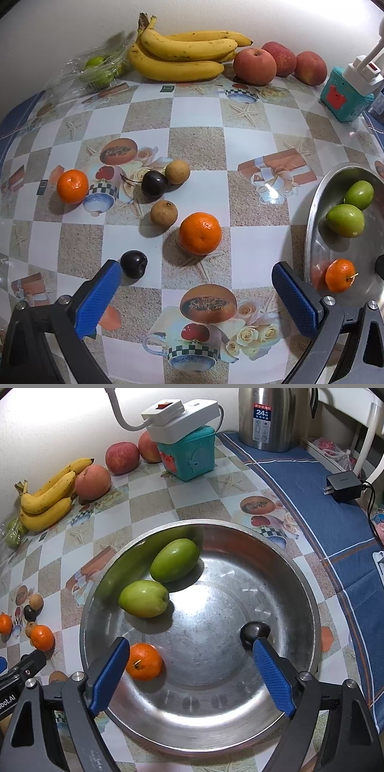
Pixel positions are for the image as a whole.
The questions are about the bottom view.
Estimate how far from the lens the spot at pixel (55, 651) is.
The z-distance from the camera to the spot at pixel (55, 651) is 186 mm.
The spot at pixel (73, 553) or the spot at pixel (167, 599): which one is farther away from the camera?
Between the spot at pixel (167, 599) and the spot at pixel (73, 553), the one that lies farther from the camera is the spot at pixel (73, 553).
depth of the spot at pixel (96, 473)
Measured from the camera, the spot at pixel (96, 473) is 253 mm away.
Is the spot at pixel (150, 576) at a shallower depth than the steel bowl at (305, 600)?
no
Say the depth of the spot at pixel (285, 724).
The depth of the spot at pixel (285, 724) is 123 mm.
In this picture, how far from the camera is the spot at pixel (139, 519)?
The depth of the spot at pixel (139, 519) is 247 mm.
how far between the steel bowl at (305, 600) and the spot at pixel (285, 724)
distance from the steel bowl at (305, 600) to the spot at pixel (285, 724) is roughly 130 mm
